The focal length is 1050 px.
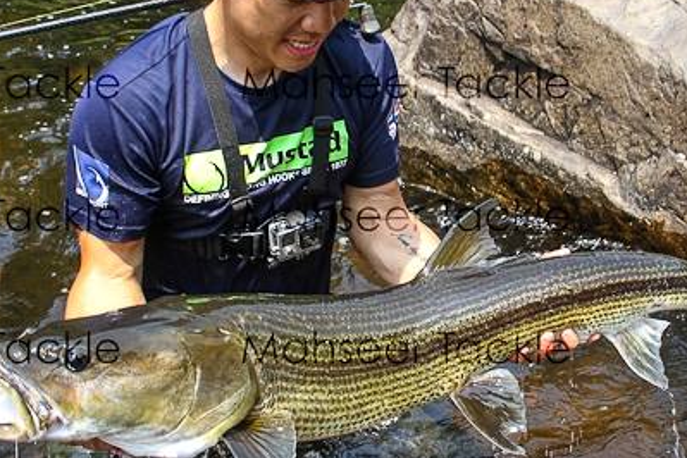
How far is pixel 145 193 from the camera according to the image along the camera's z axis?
355 centimetres

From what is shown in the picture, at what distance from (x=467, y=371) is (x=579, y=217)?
2962 mm

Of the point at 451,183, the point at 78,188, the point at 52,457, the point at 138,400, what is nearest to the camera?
the point at 138,400

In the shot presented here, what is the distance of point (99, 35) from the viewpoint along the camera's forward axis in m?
9.63

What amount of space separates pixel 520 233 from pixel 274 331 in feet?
11.5

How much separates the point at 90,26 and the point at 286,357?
23.8ft

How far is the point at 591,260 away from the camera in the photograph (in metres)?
3.92

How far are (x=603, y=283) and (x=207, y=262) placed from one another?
4.87 ft

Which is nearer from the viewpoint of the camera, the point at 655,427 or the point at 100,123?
the point at 100,123

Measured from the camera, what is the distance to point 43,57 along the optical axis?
9.05 metres

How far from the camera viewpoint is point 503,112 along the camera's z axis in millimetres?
6649

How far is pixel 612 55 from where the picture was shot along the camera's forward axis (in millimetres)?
6045

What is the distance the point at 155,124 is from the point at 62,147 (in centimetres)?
432

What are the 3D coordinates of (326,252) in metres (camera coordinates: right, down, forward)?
(-0.07, 0.09, 4.26)

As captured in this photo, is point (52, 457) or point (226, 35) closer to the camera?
point (226, 35)

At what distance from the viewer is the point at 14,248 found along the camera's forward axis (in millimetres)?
6387

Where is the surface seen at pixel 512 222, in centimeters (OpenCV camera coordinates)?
(108, -4, 663)

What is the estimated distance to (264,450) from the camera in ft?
10.4

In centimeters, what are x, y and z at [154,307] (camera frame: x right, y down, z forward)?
(-57, 24, 321)

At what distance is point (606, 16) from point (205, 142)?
131 inches

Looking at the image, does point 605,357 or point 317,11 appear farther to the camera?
point 605,357

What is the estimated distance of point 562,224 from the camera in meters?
6.53

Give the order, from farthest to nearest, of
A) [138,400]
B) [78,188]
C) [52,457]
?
1. [52,457]
2. [78,188]
3. [138,400]
